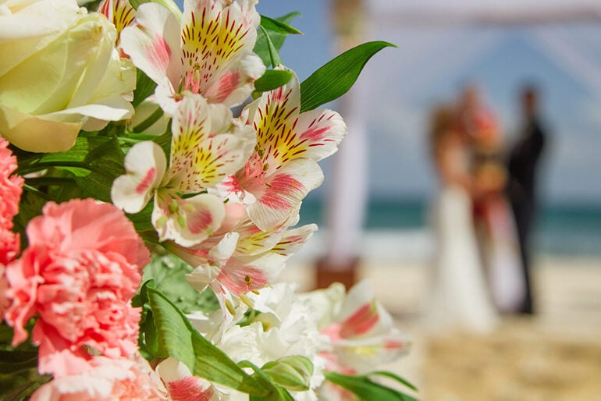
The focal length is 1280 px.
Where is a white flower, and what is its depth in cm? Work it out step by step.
Position in the image: (186, 172)
Edges: (153, 223), (228, 109)
Size in the image = √((228 − 153)² + (223 − 109)²) = 136 px
Actual size ≈ 5.4 cm
Distance = focal length × actual size ÷ size in the image = 1280 × 5.4 ÷ 136 = 50.8 cm
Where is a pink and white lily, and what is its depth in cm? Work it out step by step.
Position in the image: (285, 154)
Edges: (260, 227), (297, 79)
Size in the image = √((297 − 260)² + (227 − 79)²) = 153 px
Actual size ≈ 6.5 cm
Distance = focal length × actual size ÷ size in the image = 1280 × 6.5 ÷ 153 = 54.4 cm
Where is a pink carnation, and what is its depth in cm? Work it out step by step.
Position in the image: (78, 285)
Edges: (65, 374), (89, 199)
Size in the image = √((89 − 65)² + (374 − 199)²) = 177 px
Actual size ≈ 6.5 cm
Distance = focal length × actual size ÷ size in the image = 1280 × 6.5 ÷ 177 = 47.0 cm
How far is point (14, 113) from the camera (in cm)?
50.3
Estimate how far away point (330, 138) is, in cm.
54.0
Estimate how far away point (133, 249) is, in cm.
49.2
